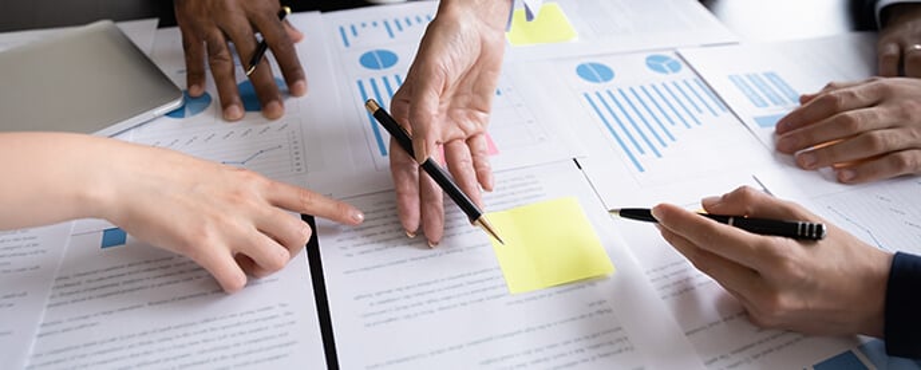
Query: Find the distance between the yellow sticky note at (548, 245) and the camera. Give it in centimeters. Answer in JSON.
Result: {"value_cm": 51}
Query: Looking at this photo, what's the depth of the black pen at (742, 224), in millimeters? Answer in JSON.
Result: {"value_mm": 474}
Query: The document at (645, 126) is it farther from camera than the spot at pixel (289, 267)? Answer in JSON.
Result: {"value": true}
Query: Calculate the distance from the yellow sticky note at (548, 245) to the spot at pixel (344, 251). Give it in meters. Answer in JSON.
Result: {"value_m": 0.13}
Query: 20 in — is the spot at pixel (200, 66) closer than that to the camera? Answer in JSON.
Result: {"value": false}
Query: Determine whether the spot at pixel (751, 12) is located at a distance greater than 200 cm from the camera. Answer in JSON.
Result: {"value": false}
